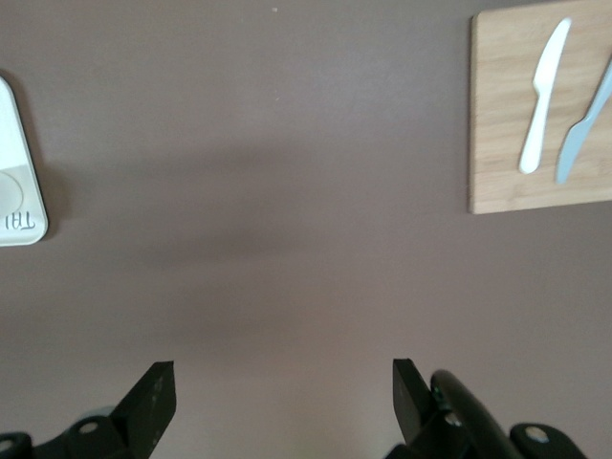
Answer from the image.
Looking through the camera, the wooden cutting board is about 42.9 centimetres away.
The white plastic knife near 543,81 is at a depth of 43.9 centimetres.
